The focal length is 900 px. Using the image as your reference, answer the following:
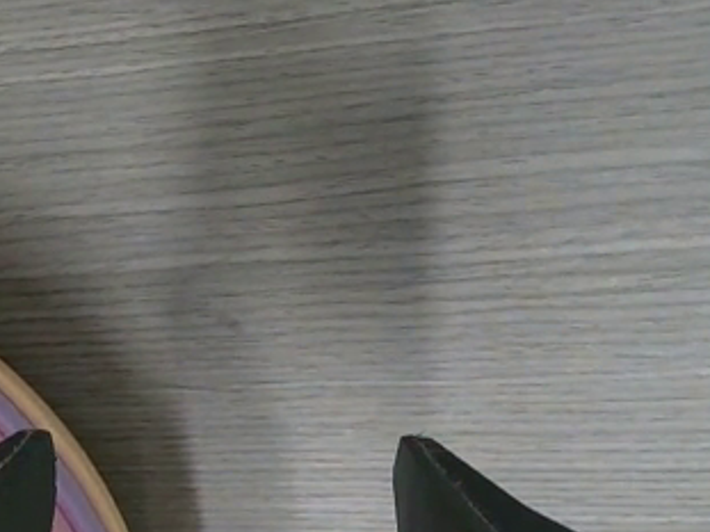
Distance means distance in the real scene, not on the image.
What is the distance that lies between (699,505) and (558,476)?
3.1 cm

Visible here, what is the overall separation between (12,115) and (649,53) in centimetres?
13.6

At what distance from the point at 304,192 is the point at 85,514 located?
0.08 m

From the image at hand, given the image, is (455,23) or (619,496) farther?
(619,496)

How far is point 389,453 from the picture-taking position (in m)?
0.21

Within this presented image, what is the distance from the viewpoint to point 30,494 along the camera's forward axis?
123 millimetres

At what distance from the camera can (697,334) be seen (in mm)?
199

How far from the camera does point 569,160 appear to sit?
0.634ft

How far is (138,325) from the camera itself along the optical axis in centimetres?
21.0

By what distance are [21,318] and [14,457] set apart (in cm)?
10.1

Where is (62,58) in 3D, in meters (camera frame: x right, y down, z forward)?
(-0.065, -0.046, 0.196)

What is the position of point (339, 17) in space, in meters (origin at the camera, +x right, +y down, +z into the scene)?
(-0.004, -0.051, 0.190)

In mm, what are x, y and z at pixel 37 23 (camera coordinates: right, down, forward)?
(-70, -54, 195)

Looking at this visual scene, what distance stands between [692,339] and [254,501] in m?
0.11

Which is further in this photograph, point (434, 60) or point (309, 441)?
point (309, 441)

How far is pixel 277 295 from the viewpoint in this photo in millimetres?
205

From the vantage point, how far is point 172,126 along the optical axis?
0.20 m

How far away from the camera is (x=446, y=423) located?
209 mm

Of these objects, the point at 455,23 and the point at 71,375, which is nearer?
the point at 455,23

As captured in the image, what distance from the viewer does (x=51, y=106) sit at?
19.9cm
